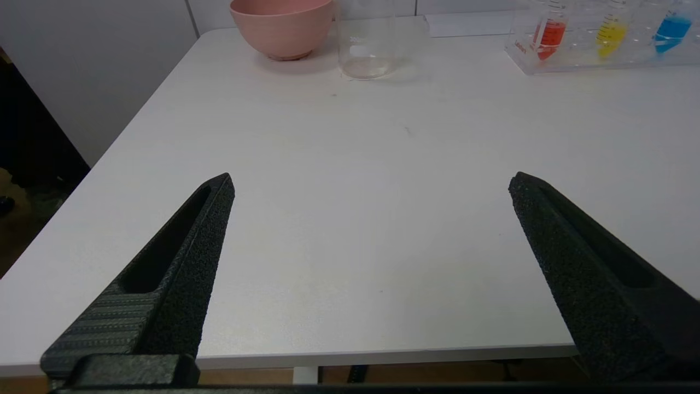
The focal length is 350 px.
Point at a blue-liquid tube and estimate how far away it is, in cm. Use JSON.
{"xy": [674, 28], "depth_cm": 41.6}
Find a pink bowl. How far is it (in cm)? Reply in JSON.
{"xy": [283, 25], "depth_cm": 44.7}
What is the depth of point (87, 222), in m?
0.303
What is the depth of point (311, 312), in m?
0.232
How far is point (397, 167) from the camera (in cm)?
32.8
